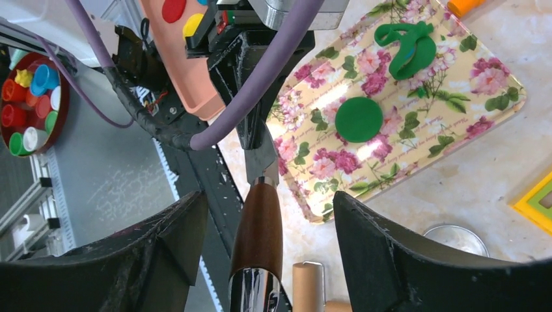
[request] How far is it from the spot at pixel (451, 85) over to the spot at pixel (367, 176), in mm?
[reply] The spot at pixel (451, 85) and the spot at pixel (367, 176) are 150 millimetres apart.
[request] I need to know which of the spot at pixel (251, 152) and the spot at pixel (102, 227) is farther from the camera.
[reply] Of the spot at pixel (251, 152) and the spot at pixel (102, 227), the more distant from the viewpoint is the spot at pixel (102, 227).
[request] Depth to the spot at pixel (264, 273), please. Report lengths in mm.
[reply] The camera is separated from the spot at pixel (264, 273) by 123 millimetres.
